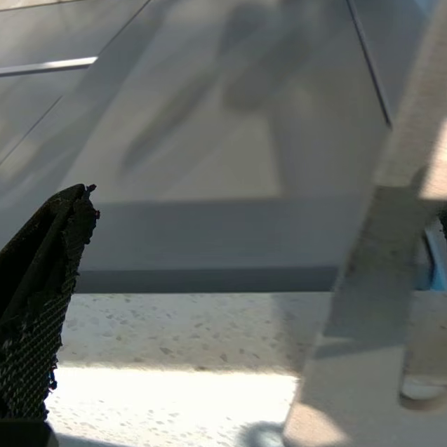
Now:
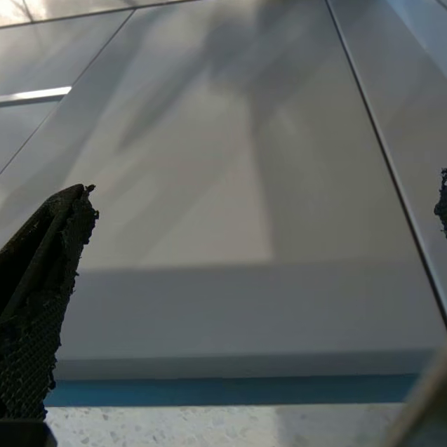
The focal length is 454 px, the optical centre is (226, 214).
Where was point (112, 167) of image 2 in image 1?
[134, 123]
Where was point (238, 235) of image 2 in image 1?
[247, 177]
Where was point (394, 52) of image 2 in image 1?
[403, 28]
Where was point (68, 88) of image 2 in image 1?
[94, 58]
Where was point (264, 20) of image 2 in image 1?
[281, 1]
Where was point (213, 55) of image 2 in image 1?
[231, 30]
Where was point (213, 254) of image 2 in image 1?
[224, 192]
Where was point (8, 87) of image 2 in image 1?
[37, 57]
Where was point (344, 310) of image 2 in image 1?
[338, 235]
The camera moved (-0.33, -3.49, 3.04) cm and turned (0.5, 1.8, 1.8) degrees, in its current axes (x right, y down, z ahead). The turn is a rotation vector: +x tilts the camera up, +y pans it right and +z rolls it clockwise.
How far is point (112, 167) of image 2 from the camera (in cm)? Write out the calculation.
In image 1: (134, 123)
Lens distortion: small
Corrected for the turn = (134, 123) rotated by (-0.5, -1.8, -1.8) degrees = (116, 130)
Parallax in y = 130 - 167 = -37 px
Pixels from centre = 130 - 214 = -84 px
Depth = (focal length · move down - pixels from centre · move ahead) / parallax = (454 · (-3.49) - (-84) · 3.04) / (-37) = (-1584.46 - (-255.36)) / (-37) = -1329.1 / (-37) = 35.9 cm
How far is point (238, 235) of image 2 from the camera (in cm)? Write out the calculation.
In image 1: (247, 177)
Lens distortion: small
Corrected for the turn = (247, 177) rotated by (-0.5, -1.8, -1.8) degrees = (232, 181)
Parallax in y = 181 - 235 = -54 px
Pixels from centre = 181 - 214 = -33 px
Depth = (focal length · move down - pixels from centre · move ahead) / parallax = (454 · (-3.49) - (-33) · 3.04) / (-54) = (-1584.46 - (-100.32)) / (-54) = -1484.14 / (-54) = 27.5 cm
